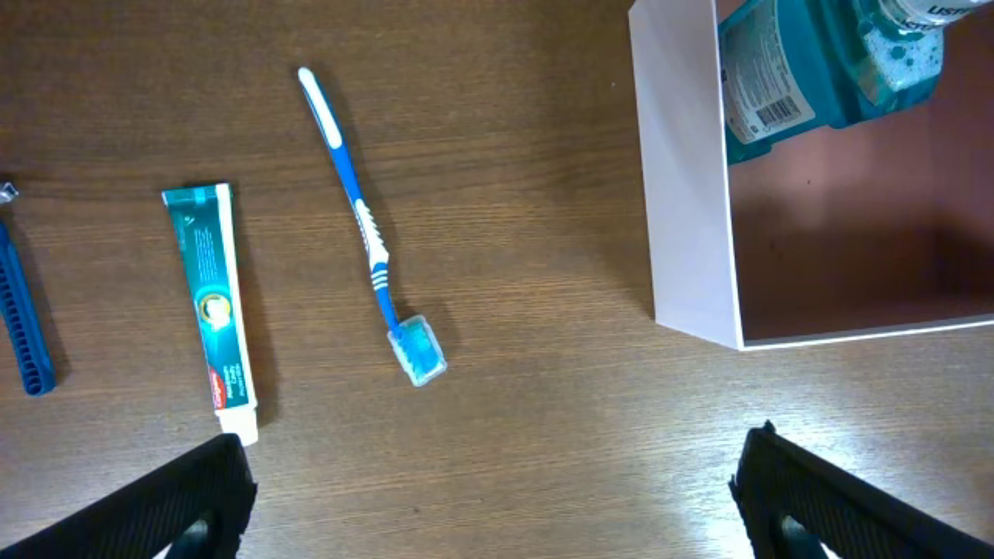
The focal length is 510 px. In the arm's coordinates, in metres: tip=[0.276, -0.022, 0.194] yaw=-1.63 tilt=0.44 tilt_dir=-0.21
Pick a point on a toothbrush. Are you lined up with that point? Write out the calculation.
Toothbrush: at (409, 334)
Where the gripper would land: (471, 330)
Error right in the picture ≈ -0.036 m
Error up in the picture ≈ -0.001 m
Picture right, in the arm's axes = (cos(yaw), sin(yaw)) = (cos(-1.63), sin(-1.63)) = (-0.059, -0.998)
Picture up, in the arm's axes = (-sin(yaw), cos(yaw)) = (0.998, -0.059)
Move = error right * picture right + error up * picture up = -0.036 * (-0.059, -0.998) + (-0.001) * (0.998, -0.059) = (0.001, 0.036) m
Target = tip + move = (0.276, -0.022) + (0.001, 0.036) = (0.277, 0.014) m
Length of the move = sqrt(0.001^2 + 0.036^2) = 0.036 m
Lined up (within 0.02 m)? 0.036 >= 0.02, so no
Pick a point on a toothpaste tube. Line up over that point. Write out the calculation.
Toothpaste tube: at (198, 204)
Where the gripper would land: (471, 330)
Error right in the picture ≈ -0.150 m
Error up in the picture ≈ 0.071 m
Picture right, in the arm's axes = (cos(yaw), sin(yaw)) = (cos(-1.63), sin(-1.63)) = (-0.059, -0.998)
Picture up, in the arm's axes = (-sin(yaw), cos(yaw)) = (0.998, -0.059)
Move = error right * picture right + error up * picture up = -0.150 * (-0.059, -0.998) + 0.071 * (0.998, -0.059) = (0.080, 0.146) m
Target = tip + move = (0.276, -0.022) + (0.080, 0.146) = (0.356, 0.124) m
Length of the move = sqrt(0.080^2 + 0.146^2) = 0.166 m
Lined up to begin with (within 0.02 m)? 0.166 >= 0.02, so no
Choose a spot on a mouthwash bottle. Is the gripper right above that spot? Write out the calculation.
Mouthwash bottle: at (830, 61)
Where the gripper would land: (471, 330)
Error right in the picture ≈ 0.134 m
Error up in the picture ≈ 0.116 m
Picture right, in the arm's axes = (cos(yaw), sin(yaw)) = (cos(-1.63), sin(-1.63)) = (-0.059, -0.998)
Picture up, in the arm's axes = (-sin(yaw), cos(yaw)) = (0.998, -0.059)
Move = error right * picture right + error up * picture up = 0.134 * (-0.059, -0.998) + 0.116 * (0.998, -0.059) = (0.108, -0.141) m
Target = tip + move = (0.276, -0.022) + (0.108, -0.141) = (0.384, -0.163) m
Length of the move = sqrt(0.108^2 + (-0.141)^2) = 0.178 m
Lined up (within 0.02 m)? 0.178 >= 0.02, so no
